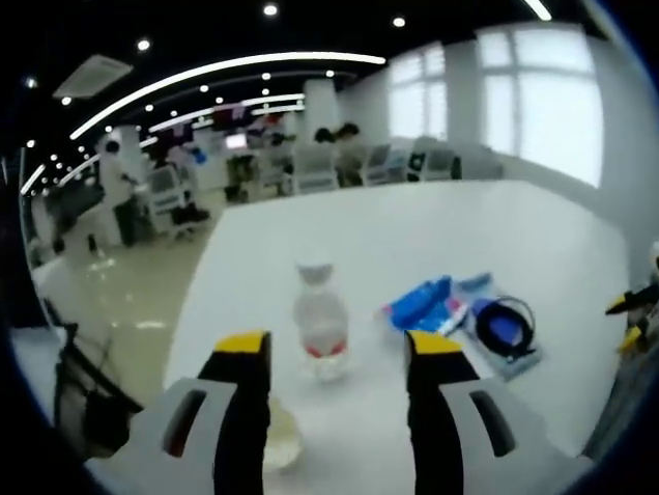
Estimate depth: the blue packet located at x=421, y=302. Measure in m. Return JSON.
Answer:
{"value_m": 0.30}
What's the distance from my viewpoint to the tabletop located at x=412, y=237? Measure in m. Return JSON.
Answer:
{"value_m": 0.57}
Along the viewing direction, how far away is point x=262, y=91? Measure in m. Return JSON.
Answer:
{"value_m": 4.58}
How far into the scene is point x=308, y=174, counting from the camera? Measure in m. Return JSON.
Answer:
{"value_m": 2.24}
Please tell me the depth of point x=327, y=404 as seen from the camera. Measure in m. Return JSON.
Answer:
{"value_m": 0.22}
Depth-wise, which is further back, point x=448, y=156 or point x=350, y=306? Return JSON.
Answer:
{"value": "point x=448, y=156"}
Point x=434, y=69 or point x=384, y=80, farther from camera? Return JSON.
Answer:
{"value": "point x=384, y=80"}
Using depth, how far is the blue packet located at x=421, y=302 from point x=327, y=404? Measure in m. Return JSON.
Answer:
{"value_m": 0.19}
